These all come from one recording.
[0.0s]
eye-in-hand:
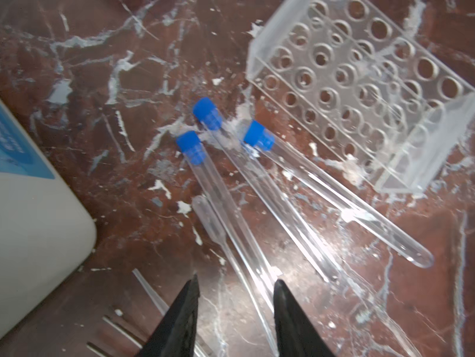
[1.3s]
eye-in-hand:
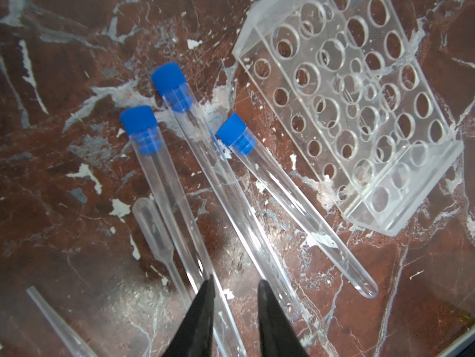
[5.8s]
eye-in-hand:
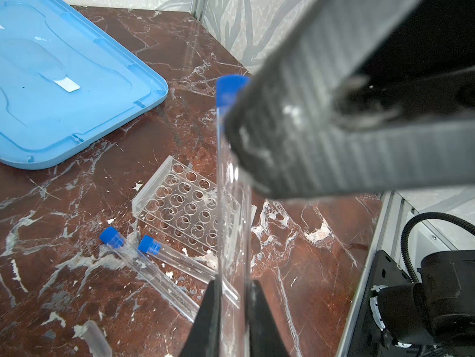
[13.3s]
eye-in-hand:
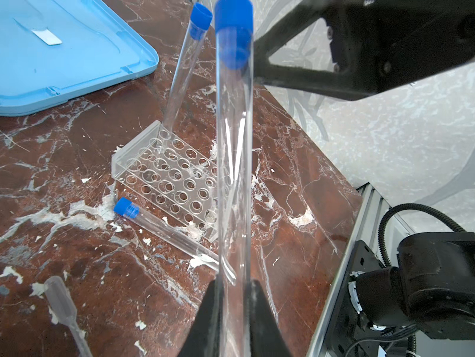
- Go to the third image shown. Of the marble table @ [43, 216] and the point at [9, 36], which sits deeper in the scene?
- The point at [9, 36]
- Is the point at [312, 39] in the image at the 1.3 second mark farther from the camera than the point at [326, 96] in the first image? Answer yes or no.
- No
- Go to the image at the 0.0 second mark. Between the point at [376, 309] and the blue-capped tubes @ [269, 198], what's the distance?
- Approximately 0.112 meters
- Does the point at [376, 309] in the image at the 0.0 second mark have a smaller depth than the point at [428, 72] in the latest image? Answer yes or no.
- No
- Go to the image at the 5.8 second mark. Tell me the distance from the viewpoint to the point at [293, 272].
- Approximately 0.282 meters
